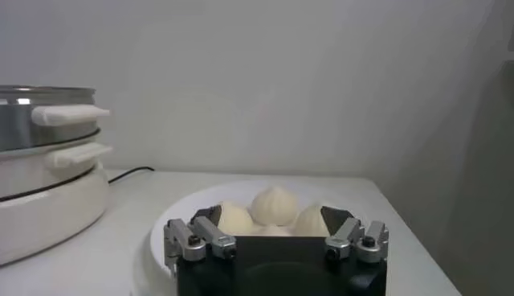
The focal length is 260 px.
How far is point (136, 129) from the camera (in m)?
0.690
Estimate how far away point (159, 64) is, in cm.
64.6
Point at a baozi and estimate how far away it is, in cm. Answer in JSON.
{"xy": [275, 204], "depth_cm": 41.8}
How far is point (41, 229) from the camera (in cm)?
35.3
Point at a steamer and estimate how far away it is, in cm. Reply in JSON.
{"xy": [48, 161], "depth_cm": 34.6}
